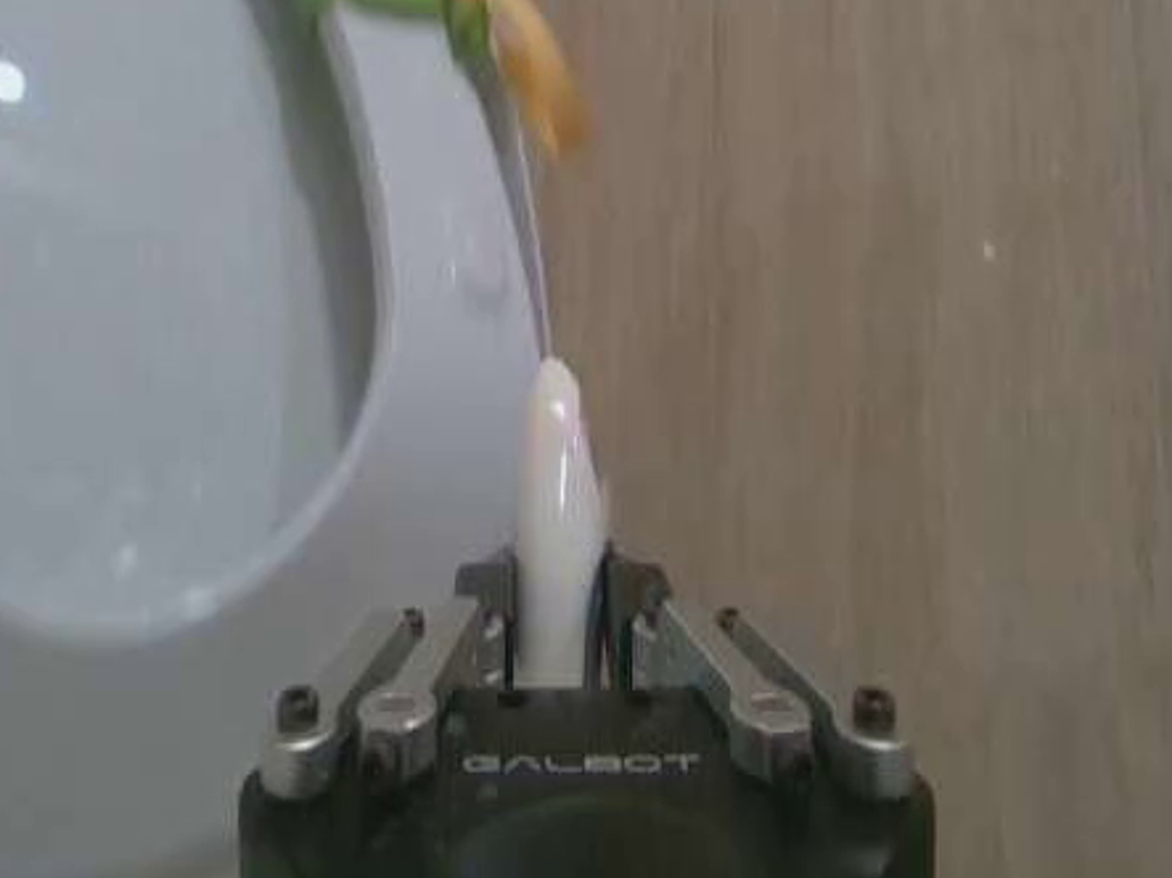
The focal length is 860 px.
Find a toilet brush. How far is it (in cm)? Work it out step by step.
Location: (556, 511)
Endpoints: (517, 523), (607, 523)
Span in the image = 607 - 517 = 90 px
Real span ≈ 2.2 cm
Depth = focal length × real span / span in the image = 860 × 2.2 / 90 = 21.0 cm
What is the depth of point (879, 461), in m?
0.58
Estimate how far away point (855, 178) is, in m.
0.63
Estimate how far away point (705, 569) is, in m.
0.68
